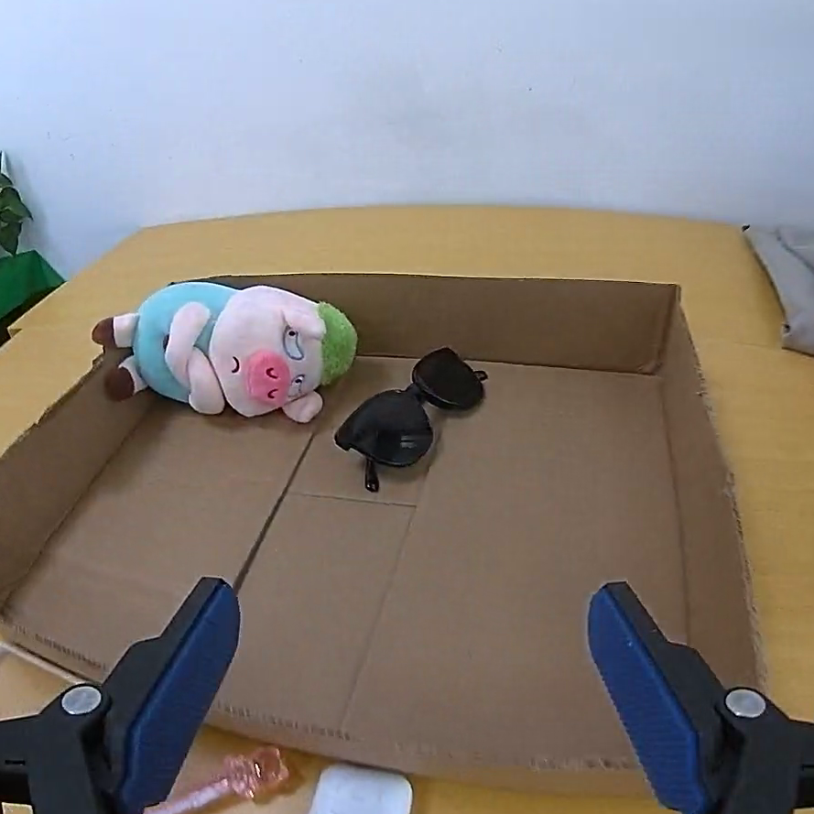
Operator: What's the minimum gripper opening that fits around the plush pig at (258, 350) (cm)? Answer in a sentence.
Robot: The width of the plush pig at (258, 350) is 10.0 cm.
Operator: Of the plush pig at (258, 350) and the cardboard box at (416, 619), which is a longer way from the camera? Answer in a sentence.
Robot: Measured from the camera, the farther of the plush pig at (258, 350) and the cardboard box at (416, 619) is the plush pig.
